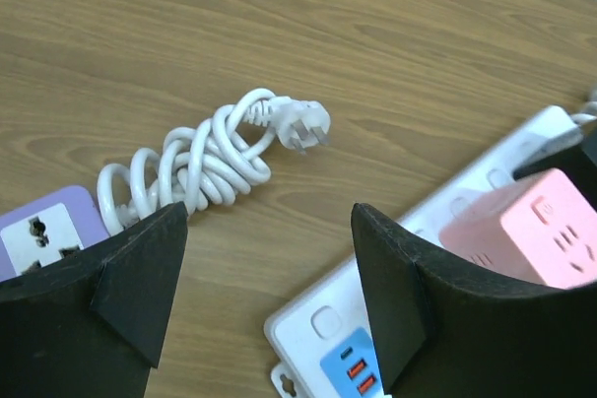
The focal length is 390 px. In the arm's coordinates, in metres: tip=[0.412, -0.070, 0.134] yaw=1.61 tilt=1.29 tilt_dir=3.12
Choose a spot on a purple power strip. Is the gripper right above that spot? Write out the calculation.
Purple power strip: at (4, 246)
Going straight down, the gripper lands at: (237, 260)
Offset right in the picture ≈ -0.124 m
Offset up in the picture ≈ -0.003 m
Picture right, in the arm's axes = (cos(yaw), sin(yaw)) = (cos(1.61), sin(1.61)) = (-0.039, 0.999)
Picture up, in the arm's axes = (-sin(yaw), cos(yaw)) = (-0.999, -0.039)
Move = offset right · picture right + offset up · picture up = -0.124 · (-0.039, 0.999) + (-0.003) · (-0.999, -0.039) = (0.008, -0.124) m
Goal = tip + move = (0.412, -0.070) + (0.008, -0.124) = (0.420, -0.194) m
Length of the move = √(0.008² + (-0.124)²) = 0.124 m
Lined up (within 0.02 m)? 0.124 ≥ 0.02, so no
